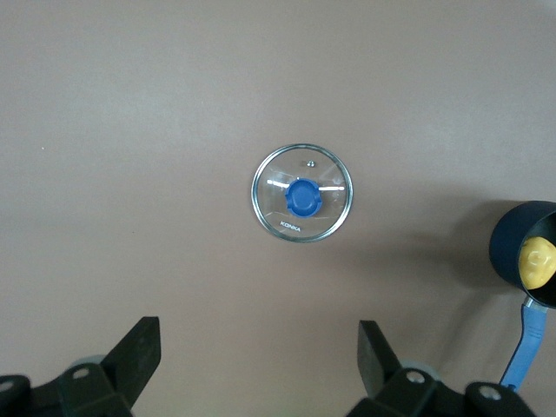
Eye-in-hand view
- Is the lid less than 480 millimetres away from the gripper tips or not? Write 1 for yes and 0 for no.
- 1
